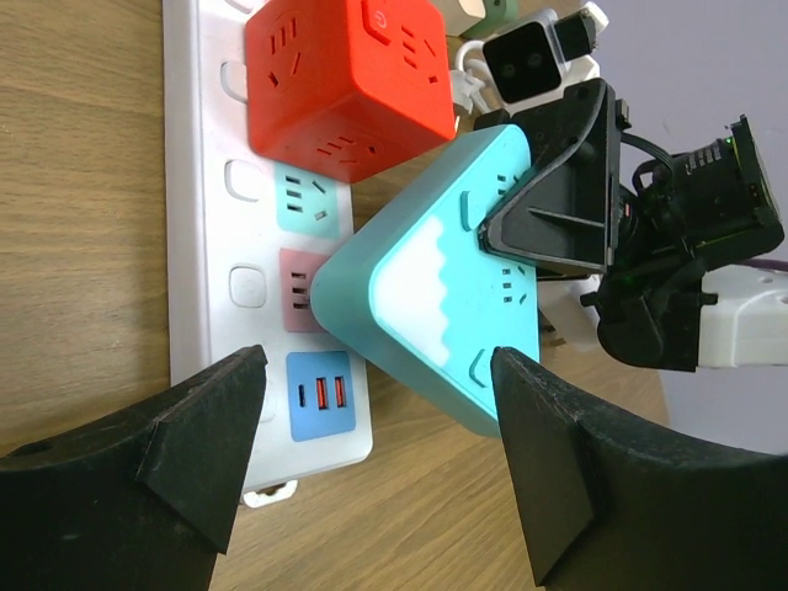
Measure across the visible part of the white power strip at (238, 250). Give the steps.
Actual size ≈ 7.1 cm
Edges: (168, 257), (341, 241)
Size in pixels = √((341 - 168)² + (257 - 241)²) = 174 px
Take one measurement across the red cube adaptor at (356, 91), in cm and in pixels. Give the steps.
Actual size ≈ 8.0 cm
Edges: (248, 91), (450, 91)
Size in pixels = 450 - 248 = 202 px
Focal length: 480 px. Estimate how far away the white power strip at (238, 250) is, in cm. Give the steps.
Distance = focal length × actual size / size in pixels = 480 × 7.1 / 174 = 19.6 cm
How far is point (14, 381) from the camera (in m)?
0.14
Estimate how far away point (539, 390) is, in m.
0.10
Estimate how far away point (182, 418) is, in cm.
9.4
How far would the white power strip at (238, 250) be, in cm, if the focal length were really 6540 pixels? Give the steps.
Distance = focal length × actual size / size in pixels = 6540 × 7.1 / 174 = 266.9 cm
